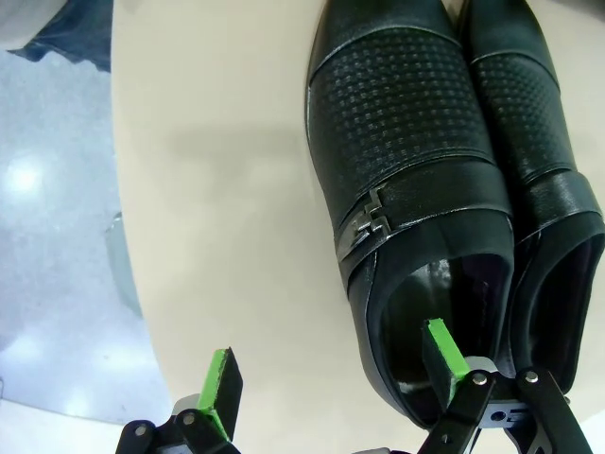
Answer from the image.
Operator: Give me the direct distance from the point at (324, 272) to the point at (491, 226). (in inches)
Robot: around 4.9 in
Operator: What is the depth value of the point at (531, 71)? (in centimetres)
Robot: around 15.3 cm
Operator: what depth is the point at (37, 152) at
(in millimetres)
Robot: around 1006 mm
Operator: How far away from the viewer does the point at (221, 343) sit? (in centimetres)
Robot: around 23.7 cm
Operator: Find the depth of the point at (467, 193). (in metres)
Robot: around 0.123 m
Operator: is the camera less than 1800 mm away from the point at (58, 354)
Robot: yes
